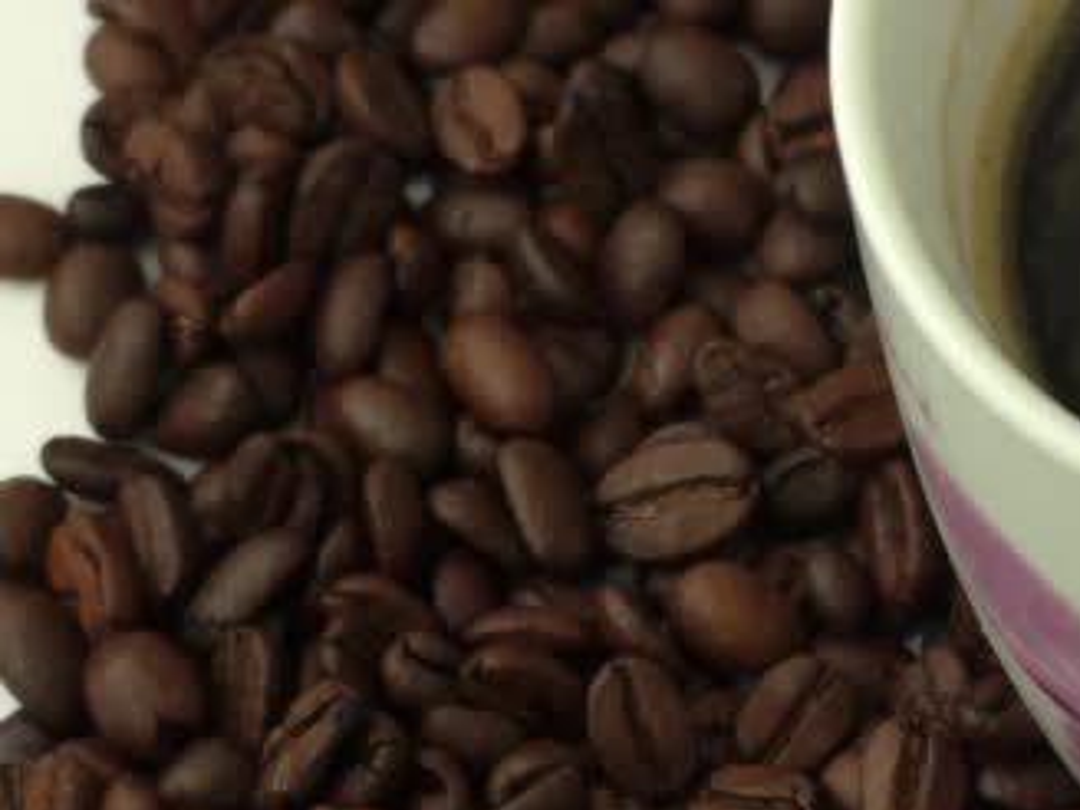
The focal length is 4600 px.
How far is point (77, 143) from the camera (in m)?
0.370
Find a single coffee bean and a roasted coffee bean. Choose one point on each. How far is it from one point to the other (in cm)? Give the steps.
Single coffee bean: at (676, 495), depth: about 34.0 cm
Roasted coffee bean: at (900, 538), depth: about 33.5 cm
Offset in the image plane: about 1.7 cm
Depth offset = 34.0 - 33.5 = 0.5 cm
Total distance = sqrt(offset in the image plane^2 + depth offset^2) = sqrt(1.7^2 + 0.5^2) = 1.8 cm
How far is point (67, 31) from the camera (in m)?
0.374
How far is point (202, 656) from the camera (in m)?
0.341
